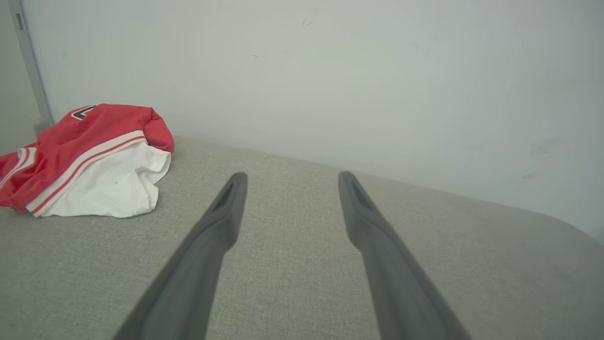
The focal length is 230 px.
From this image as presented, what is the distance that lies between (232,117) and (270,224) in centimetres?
42.8

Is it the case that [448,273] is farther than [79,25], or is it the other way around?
[79,25]

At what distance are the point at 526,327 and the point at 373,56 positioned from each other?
54.7 centimetres

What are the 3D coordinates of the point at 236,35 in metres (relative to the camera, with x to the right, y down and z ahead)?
(-0.154, -0.305, 0.546)

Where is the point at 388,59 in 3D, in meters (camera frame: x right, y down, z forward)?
(0.213, -0.251, 0.552)

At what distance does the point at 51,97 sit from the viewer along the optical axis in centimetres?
64.5

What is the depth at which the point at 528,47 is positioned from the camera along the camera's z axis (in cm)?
52.1

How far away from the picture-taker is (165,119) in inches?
25.80

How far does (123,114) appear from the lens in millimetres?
338

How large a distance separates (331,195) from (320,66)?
34.7 centimetres

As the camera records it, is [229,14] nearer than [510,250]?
No

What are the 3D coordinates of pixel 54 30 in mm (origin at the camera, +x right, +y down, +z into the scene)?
(-644, -345, 555)

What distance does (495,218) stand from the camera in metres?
0.430

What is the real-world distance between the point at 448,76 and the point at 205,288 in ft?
2.238

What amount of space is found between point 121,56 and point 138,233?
1.854 ft

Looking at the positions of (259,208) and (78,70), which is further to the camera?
(78,70)

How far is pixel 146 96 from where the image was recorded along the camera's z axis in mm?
627

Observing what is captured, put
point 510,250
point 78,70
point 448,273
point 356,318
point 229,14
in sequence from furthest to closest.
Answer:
point 78,70 > point 229,14 > point 510,250 > point 448,273 > point 356,318

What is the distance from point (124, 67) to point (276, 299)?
69.8cm

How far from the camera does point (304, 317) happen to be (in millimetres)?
208

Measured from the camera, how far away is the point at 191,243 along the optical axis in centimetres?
6.8

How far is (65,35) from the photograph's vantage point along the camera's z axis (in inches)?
22.03

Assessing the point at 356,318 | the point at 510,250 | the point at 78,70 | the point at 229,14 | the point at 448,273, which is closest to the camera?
the point at 356,318
